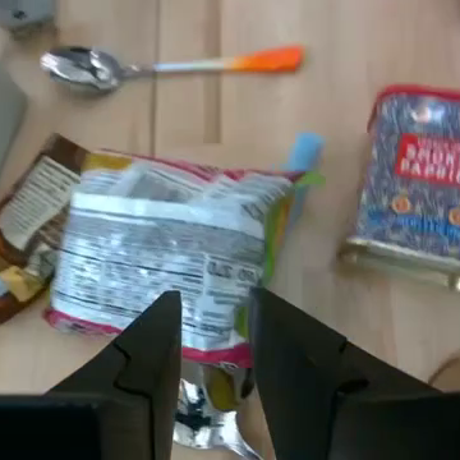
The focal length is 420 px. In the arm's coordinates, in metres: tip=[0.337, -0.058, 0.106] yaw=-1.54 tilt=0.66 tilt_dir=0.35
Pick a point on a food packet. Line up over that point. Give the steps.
Food packet: pixel (0, 276)
Going straight down, the gripper lands at: (249, 327)
Error right in the image: about -0.137 m
Error up in the image: about 0.029 m
Image right, in the arm's axes = (cos(yaw), sin(yaw)) = (cos(-1.54), sin(-1.54)) = (0.031, -1.000)
Image up, in the arm's axes = (-sin(yaw), cos(yaw)) = (1.000, 0.031)
Move = error right * image right + error up * image up = -0.137 * (0.031, -1.000) + 0.029 * (1.000, 0.031) = (0.025, 0.138) m
Target = tip + move = (0.337, -0.058) + (0.025, 0.138) = (0.362, 0.080) m
Length of the move = sqrt(0.025^2 + 0.138^2) = 0.140 m
Lined up already (within 0.02 m)? 0.140 >= 0.02, so no
